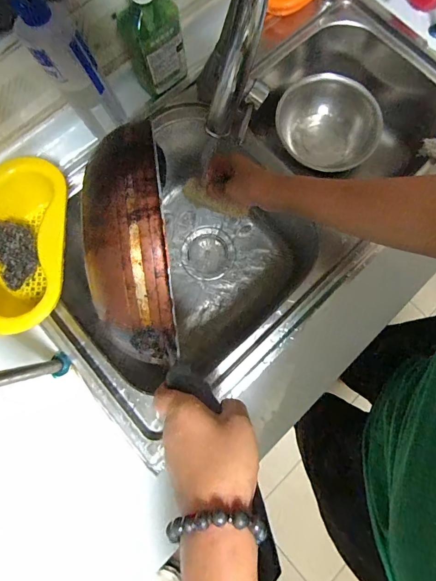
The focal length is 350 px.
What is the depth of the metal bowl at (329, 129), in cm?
73.9
